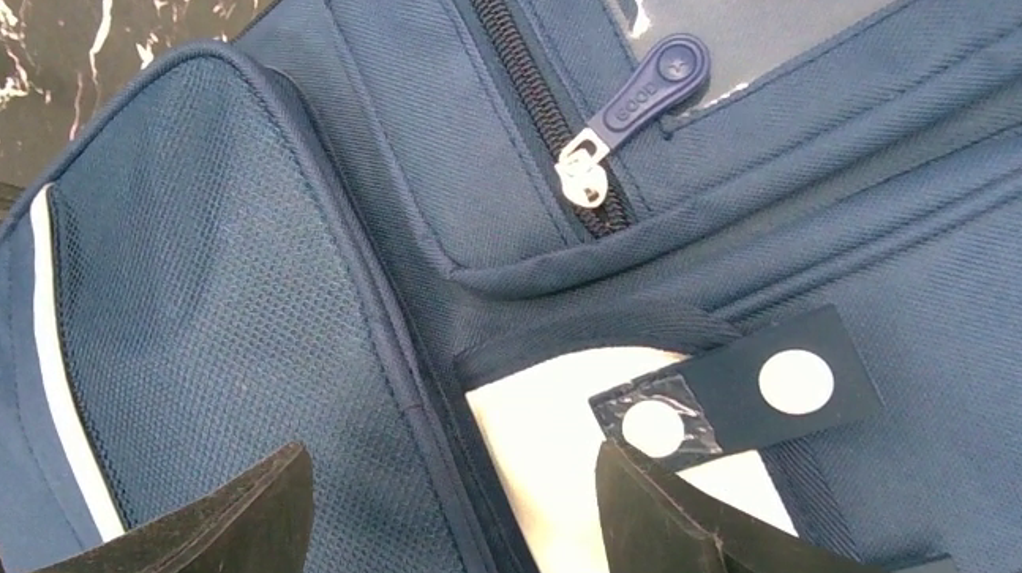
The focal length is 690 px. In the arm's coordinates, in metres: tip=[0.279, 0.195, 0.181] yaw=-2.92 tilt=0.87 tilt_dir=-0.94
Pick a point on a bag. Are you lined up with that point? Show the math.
Bag: at (299, 250)
Going straight down, the gripper lands at: (503, 429)
Offset right in the image: about -0.048 m
Offset up in the image: about 0.046 m
Image right, in the arm's axes = (cos(yaw), sin(yaw)) = (cos(-2.92), sin(-2.92)) = (-0.976, -0.220)
Image up, in the arm's axes = (-sin(yaw), cos(yaw)) = (0.220, -0.976)
Move = offset right * image right + offset up * image up = -0.048 * (-0.976, -0.220) + 0.046 * (0.220, -0.976) = (0.057, -0.034) m
New position = tip + move = (0.279, 0.195) + (0.057, -0.034) = (0.336, 0.161) m
Distance to move = sqrt(0.057^2 + (-0.034)^2) = 0.066 m
Lined up (within 0.02 m)? 0.066 >= 0.02, so no
